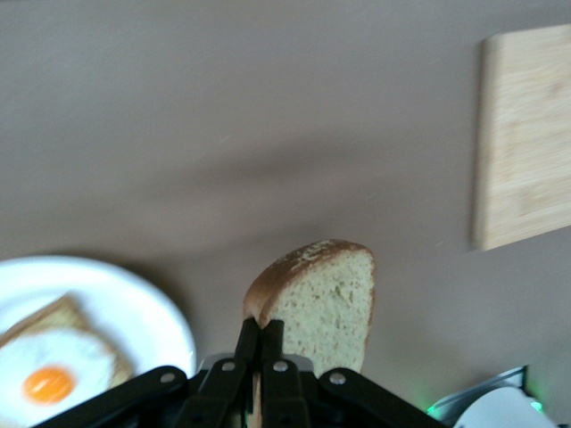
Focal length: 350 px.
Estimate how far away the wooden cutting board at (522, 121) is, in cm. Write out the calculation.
True span: about 23.9 cm
Edges: (522, 31), (522, 238)
Apparent span = 238 - 31 = 207 px
Depth = focal length * true span / apparent span = 350 * 23.9 / 207 = 40.4 cm
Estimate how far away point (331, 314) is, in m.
0.19
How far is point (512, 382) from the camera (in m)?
0.54
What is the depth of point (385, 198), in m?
0.37
